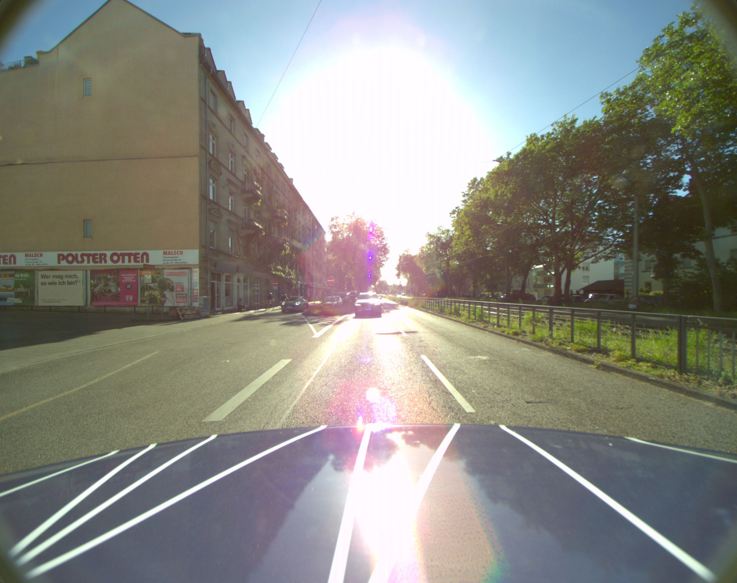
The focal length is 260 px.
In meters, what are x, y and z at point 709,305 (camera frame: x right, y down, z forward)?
(23.58, 0.73, 17.97)

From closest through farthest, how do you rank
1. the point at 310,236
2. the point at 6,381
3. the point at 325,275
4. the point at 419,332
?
the point at 6,381 < the point at 419,332 < the point at 310,236 < the point at 325,275

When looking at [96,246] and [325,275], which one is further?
[325,275]

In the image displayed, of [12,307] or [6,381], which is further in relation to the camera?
[12,307]

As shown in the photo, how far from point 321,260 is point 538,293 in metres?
49.0

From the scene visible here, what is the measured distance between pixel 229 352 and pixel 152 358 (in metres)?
2.02

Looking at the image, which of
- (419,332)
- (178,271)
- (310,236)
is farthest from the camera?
(310,236)

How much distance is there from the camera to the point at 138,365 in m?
6.75

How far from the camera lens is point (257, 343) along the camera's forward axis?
30.6ft

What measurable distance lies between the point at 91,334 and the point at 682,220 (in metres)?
40.7

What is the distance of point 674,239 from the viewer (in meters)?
22.2

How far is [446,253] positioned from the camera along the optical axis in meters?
70.6

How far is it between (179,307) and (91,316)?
5622 mm

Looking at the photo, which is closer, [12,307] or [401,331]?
[401,331]

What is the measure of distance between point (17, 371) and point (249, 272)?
18975mm

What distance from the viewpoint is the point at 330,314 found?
19.8m

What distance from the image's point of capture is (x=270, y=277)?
3021cm

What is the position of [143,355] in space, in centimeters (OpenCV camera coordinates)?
(-691, 185, 791)

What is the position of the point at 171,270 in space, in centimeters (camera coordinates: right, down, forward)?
(-1364, -166, 1774)

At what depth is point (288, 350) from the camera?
7.91m

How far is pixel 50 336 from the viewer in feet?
34.2

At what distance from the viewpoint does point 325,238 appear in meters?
67.1

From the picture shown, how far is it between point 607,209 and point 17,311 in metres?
56.3
